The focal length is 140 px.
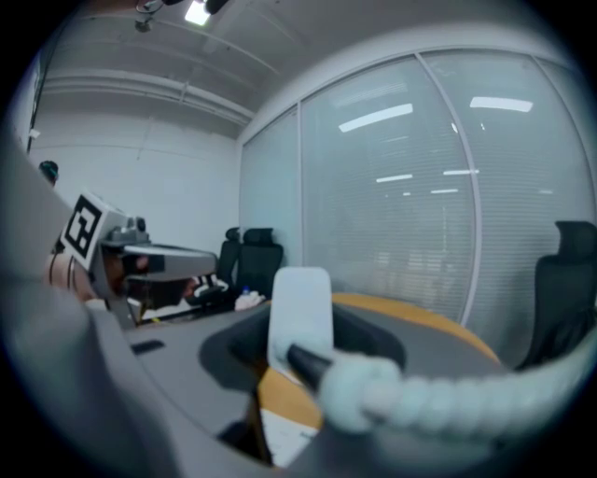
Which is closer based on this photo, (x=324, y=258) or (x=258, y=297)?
(x=324, y=258)

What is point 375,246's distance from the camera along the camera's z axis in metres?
0.742

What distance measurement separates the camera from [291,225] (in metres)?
1.172

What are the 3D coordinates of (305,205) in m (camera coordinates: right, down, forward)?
(0.028, -0.218, 1.059)

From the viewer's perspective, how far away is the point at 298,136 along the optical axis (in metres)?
1.078

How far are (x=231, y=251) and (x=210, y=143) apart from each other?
1.617 meters

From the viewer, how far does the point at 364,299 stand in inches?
28.03

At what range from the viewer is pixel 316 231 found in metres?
1.002

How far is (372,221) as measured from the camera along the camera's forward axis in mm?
749

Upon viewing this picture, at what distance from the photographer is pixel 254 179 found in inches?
60.20

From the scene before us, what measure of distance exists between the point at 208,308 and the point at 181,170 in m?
1.732

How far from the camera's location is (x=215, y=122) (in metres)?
1.623

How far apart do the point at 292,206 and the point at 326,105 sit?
894 mm

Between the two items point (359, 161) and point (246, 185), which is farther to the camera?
point (246, 185)

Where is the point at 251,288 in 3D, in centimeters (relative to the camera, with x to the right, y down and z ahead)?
(-45.3, 48.3, 117.2)

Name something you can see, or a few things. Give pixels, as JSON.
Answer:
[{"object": "charger", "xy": [300, 313]}, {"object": "strip", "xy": [284, 435]}]

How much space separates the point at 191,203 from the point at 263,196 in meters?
1.007
